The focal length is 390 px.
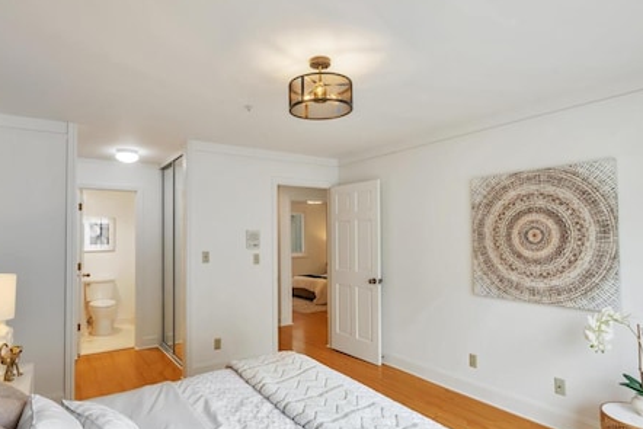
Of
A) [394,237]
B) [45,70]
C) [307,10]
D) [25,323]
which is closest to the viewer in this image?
[307,10]

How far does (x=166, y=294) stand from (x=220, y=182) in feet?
5.92

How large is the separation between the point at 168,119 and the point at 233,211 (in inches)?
45.8

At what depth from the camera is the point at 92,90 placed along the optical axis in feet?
8.49

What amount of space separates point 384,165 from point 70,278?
3187mm

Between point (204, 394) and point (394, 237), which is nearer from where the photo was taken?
point (204, 394)

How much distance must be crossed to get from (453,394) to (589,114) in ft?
7.94

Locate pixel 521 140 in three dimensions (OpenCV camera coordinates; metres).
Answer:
(1.53, -0.56, 3.11)

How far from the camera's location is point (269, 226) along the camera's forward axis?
4.25 metres

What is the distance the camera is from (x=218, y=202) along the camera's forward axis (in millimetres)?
3935

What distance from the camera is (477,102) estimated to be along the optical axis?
2.98 metres

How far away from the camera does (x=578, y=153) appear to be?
2.80m

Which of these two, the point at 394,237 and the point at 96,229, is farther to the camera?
the point at 96,229

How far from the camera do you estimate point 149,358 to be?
4.36 m

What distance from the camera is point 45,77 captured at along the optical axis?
2.38 m

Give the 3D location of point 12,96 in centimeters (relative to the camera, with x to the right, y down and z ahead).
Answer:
(-213, -80, 265)

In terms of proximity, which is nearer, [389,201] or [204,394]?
[204,394]

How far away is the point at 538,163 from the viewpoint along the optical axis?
3.00 meters

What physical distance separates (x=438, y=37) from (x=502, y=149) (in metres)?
1.52

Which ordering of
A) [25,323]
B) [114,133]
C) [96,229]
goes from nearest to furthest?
[25,323], [114,133], [96,229]

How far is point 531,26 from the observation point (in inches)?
77.7

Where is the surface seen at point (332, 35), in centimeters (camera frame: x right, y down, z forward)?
(5, -87, 200)

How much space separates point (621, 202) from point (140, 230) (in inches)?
185
